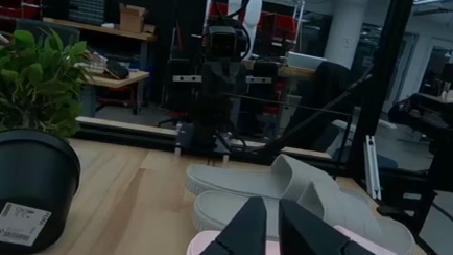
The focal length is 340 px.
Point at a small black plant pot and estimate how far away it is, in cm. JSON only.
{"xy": [24, 165], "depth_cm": 35.2}
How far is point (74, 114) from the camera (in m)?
0.617
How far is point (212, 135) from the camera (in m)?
0.757
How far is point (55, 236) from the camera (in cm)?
37.1
